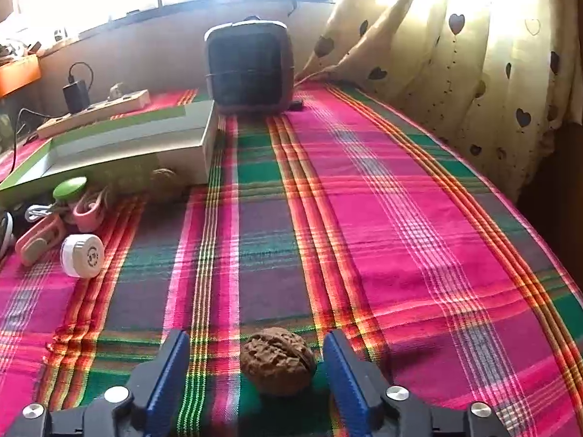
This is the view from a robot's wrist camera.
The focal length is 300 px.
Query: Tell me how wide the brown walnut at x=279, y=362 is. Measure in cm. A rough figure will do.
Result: 3 cm
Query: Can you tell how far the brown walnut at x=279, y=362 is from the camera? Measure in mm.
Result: 106 mm
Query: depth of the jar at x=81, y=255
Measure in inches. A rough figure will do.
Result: 6 in
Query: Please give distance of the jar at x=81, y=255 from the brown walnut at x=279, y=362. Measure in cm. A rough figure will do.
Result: 13 cm
